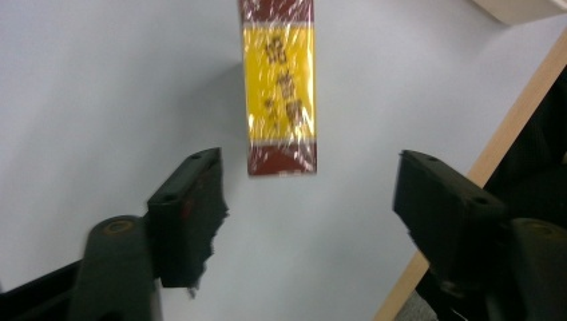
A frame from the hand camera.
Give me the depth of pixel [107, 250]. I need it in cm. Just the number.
6.1
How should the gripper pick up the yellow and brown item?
Close the fingers gently on its long sides so that it isn't crushed.
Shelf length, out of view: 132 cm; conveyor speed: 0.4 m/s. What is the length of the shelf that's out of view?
132 cm
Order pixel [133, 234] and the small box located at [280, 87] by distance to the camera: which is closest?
pixel [133, 234]
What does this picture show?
A robot or hand-held gripper's two dark fingers are open over a pale tabletop, with a small yellow and brown wrapped package lying near them.
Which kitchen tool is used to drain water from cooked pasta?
A colander
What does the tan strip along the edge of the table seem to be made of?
Wood or wood-look edging
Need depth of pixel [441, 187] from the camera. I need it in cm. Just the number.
7.7
